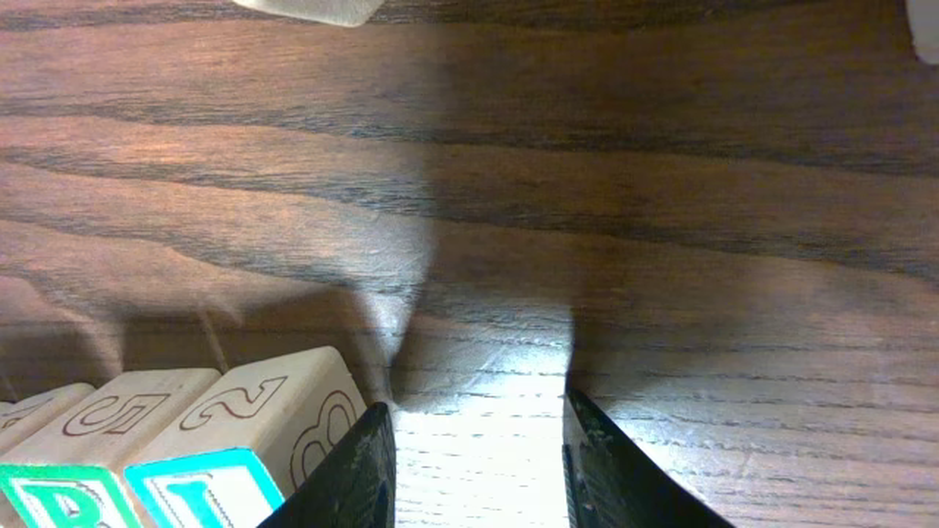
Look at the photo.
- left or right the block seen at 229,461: Left
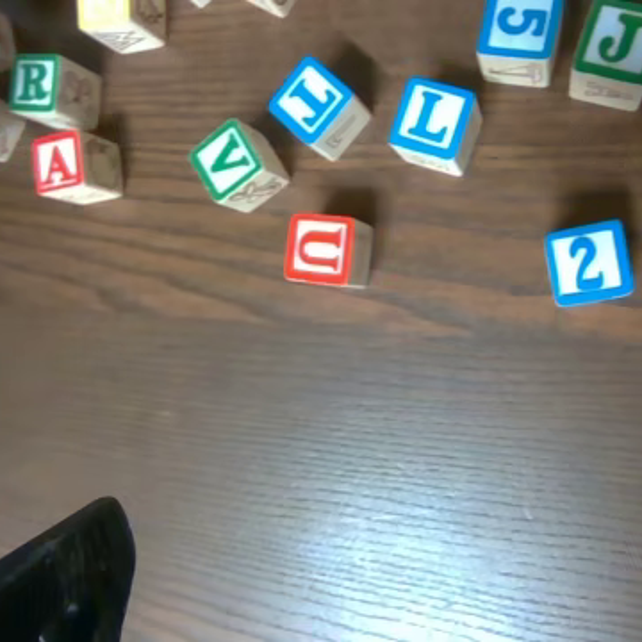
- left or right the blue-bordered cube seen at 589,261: Right
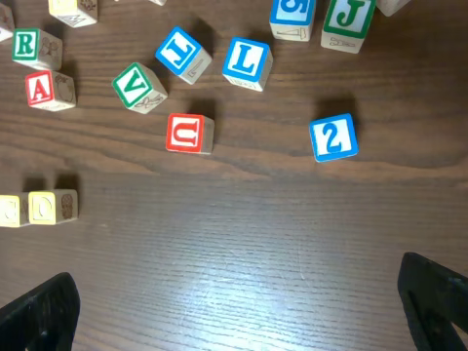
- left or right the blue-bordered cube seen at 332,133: Right
